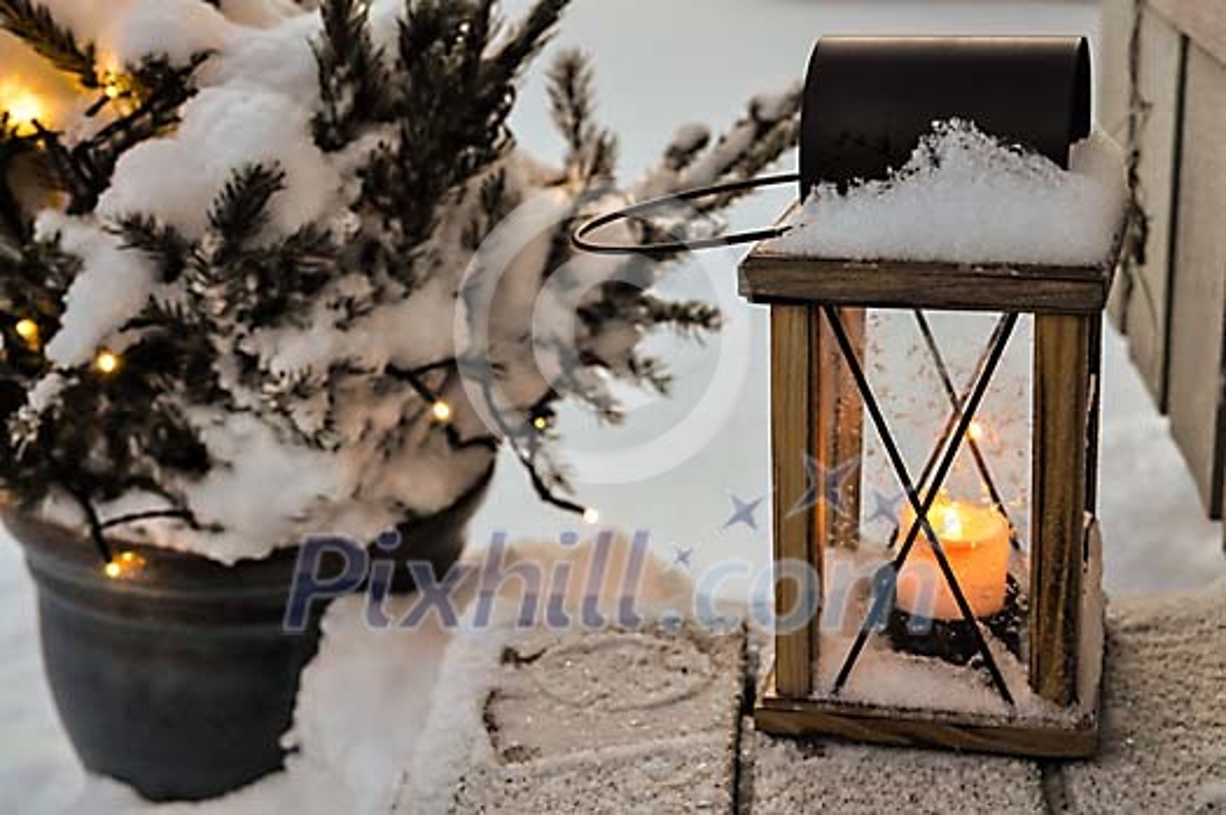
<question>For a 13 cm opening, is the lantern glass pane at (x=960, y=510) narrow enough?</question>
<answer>yes</answer>
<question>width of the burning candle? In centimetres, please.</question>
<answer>It measures about 5.1 cm.</answer>
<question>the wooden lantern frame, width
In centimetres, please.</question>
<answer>13.6 cm, roughly.</answer>
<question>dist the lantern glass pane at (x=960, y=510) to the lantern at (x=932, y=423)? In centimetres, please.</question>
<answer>Best guess: 4.7 cm.</answer>
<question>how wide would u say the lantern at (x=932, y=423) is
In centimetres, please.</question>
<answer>Close to 13.6 cm.</answer>
